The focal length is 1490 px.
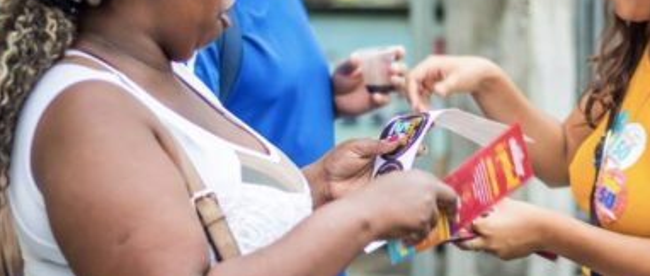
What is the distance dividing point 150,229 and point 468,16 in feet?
10.9

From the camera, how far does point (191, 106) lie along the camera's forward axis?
2.42 meters

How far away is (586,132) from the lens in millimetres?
3434

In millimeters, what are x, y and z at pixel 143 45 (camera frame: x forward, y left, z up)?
(2356, 284, 146)

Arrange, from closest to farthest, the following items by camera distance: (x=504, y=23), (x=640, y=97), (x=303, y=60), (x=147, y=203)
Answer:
(x=147, y=203), (x=640, y=97), (x=303, y=60), (x=504, y=23)

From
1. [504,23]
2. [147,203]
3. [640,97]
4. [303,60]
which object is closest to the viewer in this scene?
[147,203]

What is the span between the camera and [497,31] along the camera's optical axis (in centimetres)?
524

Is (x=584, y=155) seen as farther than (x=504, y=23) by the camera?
No

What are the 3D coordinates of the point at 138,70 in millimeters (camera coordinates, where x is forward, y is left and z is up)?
(2337, 290, 105)

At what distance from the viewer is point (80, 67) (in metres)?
2.26

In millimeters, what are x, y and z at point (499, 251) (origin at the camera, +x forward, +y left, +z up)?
(2871, -337, -219)

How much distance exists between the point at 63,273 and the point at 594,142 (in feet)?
4.16

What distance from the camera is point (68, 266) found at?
2252 mm

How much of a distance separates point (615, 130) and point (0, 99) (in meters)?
1.30

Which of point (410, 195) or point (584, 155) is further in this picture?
point (584, 155)

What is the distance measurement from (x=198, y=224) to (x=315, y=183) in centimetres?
71

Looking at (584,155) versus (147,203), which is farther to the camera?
(584,155)

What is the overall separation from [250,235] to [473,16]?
3077 millimetres

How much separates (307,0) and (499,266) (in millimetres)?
2793

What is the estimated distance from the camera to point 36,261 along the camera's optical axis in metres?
2.34

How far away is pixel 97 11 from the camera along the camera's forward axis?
234 cm

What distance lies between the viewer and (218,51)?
131 inches

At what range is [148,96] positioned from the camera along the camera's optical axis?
2295mm
